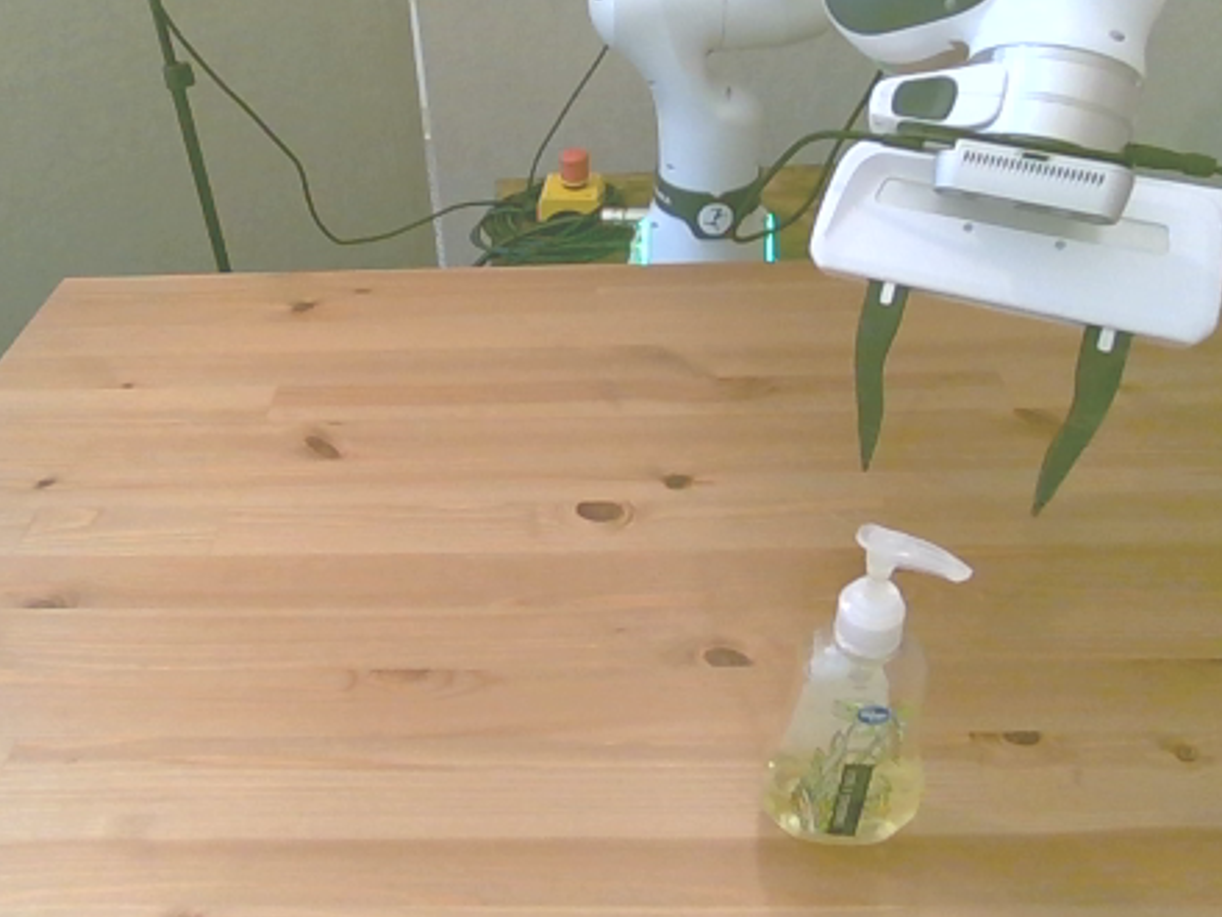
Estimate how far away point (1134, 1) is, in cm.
52.5
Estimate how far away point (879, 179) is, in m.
0.57
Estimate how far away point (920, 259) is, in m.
0.56
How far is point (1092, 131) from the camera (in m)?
0.52
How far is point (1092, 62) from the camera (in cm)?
51.9
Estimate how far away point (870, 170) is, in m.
0.57
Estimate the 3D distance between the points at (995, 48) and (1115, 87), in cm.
5.8
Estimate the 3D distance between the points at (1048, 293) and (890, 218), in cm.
8.5
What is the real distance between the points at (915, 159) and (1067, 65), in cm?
8.1
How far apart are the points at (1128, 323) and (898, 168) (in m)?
0.13
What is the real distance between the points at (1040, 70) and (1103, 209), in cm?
7.5
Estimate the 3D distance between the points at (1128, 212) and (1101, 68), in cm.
7.1
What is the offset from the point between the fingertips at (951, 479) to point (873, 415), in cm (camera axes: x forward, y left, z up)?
0.6, 3.8, 3.2
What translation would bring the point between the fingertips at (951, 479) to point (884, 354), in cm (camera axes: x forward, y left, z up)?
0.7, 3.2, 6.4
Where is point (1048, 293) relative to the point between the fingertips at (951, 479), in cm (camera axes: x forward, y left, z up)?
-2.4, -3.9, 9.5
